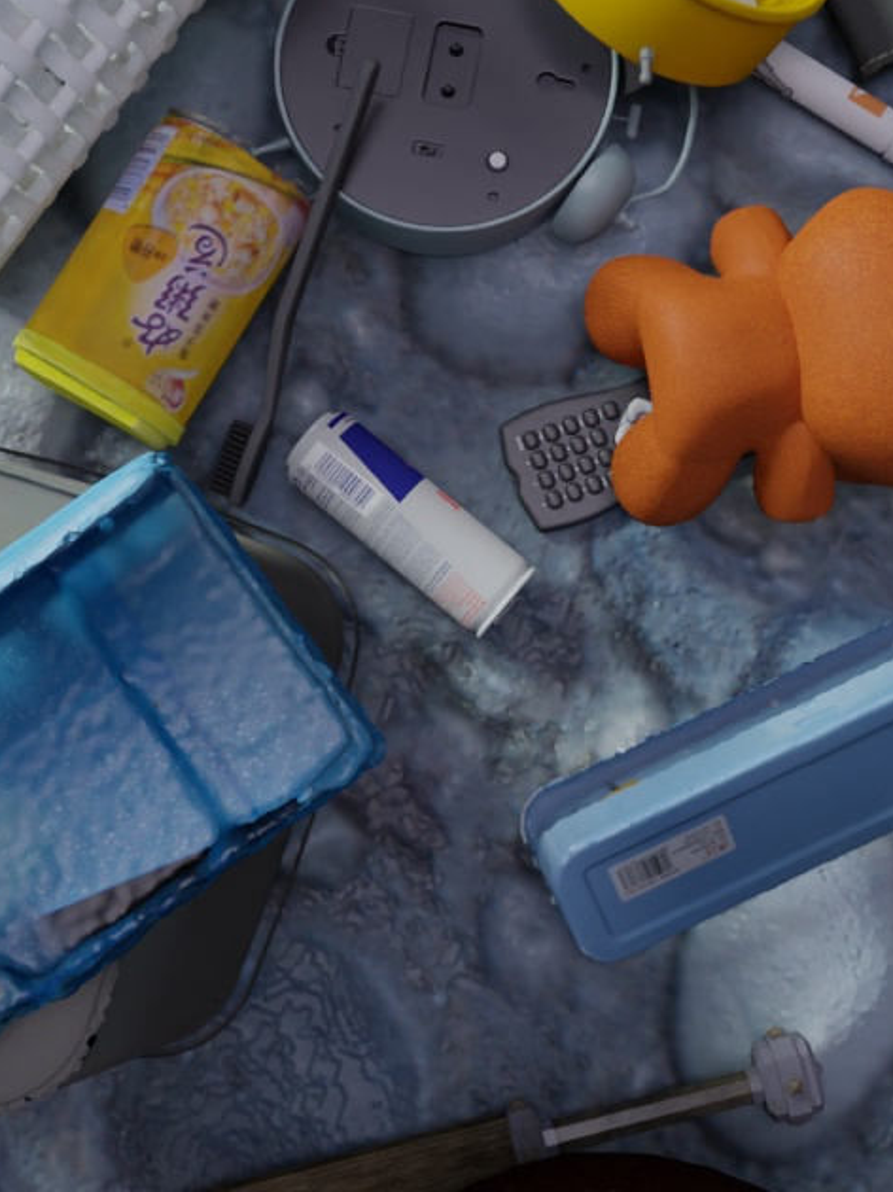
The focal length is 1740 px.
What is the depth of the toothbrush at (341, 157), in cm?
61.4
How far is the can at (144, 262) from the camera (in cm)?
61.7
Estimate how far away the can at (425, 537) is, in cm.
62.3
